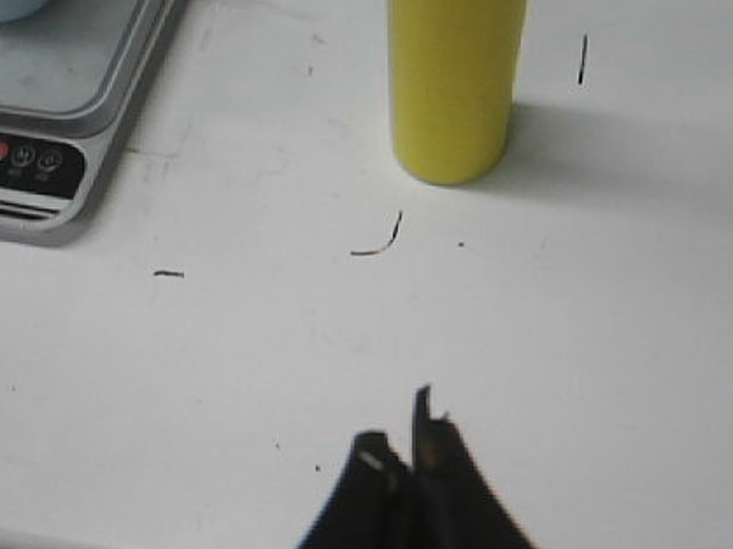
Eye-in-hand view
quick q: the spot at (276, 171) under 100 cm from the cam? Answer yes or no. yes
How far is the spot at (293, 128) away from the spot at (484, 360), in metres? They're about 0.171 m apart.
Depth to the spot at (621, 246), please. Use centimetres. Looks like 43.0 cm.
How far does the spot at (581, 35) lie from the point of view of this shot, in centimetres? I'd say 50.4 cm.
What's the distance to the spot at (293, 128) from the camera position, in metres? I'd say 0.477 m.
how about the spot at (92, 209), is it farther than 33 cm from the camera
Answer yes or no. yes
